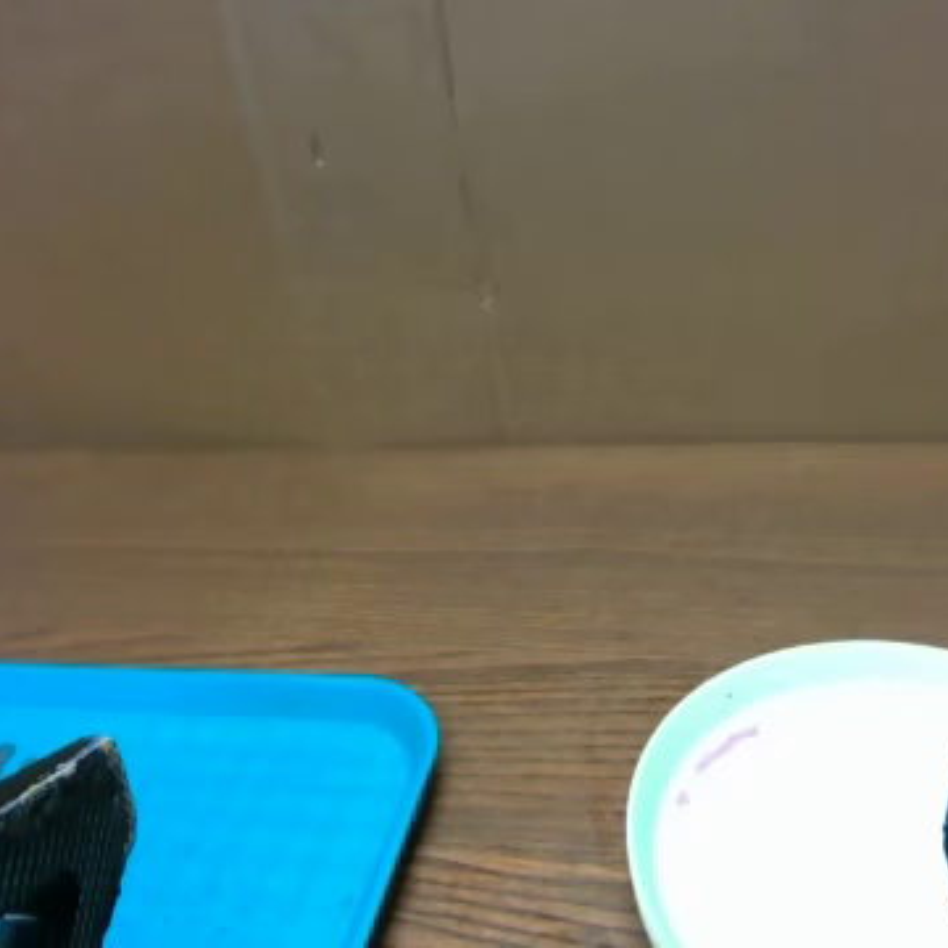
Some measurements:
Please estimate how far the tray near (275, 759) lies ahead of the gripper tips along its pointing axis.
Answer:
209 mm
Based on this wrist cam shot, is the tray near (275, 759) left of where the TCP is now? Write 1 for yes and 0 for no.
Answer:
1
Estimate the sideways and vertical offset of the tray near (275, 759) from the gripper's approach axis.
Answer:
left by 113 mm, down by 194 mm
